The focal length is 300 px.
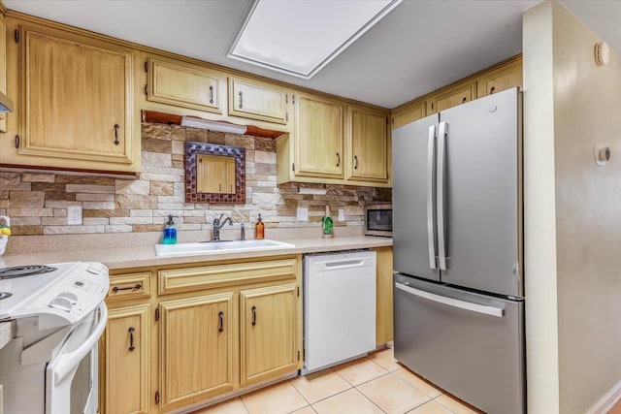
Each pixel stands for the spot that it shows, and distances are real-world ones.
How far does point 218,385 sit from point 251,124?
168 centimetres

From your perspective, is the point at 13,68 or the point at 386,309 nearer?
the point at 13,68

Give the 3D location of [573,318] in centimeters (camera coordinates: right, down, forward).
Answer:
(132, 56, 150)

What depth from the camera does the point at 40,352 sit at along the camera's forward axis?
0.71 m

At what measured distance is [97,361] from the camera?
1.30 meters

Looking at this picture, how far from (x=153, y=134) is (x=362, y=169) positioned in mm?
1713

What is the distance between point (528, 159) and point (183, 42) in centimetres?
200

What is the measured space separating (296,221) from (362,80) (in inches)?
50.5

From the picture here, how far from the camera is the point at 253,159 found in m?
2.45

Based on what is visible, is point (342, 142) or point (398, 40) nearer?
point (398, 40)

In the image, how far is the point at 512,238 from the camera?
147 centimetres

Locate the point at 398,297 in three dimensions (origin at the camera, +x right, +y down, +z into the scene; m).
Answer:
(0.64, 0.66, 2.16)

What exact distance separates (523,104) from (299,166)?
1.47 m

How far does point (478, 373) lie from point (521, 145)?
4.05 ft

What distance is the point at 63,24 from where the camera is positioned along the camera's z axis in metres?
1.59

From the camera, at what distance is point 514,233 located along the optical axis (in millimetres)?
1465

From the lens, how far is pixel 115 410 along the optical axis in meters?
1.44

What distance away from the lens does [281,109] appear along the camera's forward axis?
228 centimetres

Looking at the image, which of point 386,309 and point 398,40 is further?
point 386,309

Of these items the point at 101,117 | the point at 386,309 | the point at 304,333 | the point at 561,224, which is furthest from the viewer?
the point at 386,309

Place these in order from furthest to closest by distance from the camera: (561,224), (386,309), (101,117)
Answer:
(386,309)
(101,117)
(561,224)

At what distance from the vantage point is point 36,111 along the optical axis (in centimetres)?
154

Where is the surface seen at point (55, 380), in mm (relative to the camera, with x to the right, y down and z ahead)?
(-625, 427, 730)
